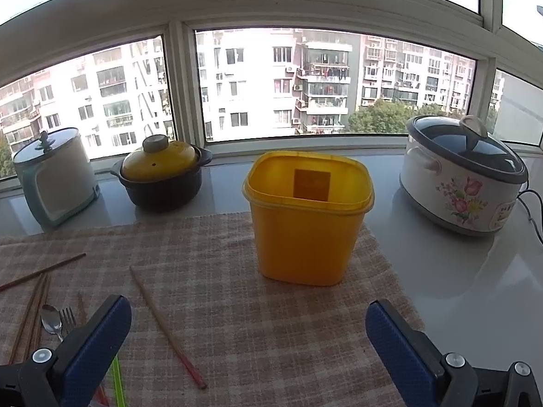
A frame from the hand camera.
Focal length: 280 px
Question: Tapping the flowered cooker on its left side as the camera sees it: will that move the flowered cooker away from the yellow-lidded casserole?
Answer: yes

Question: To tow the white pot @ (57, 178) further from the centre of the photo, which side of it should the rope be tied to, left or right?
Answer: left

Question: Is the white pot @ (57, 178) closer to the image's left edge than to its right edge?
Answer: yes

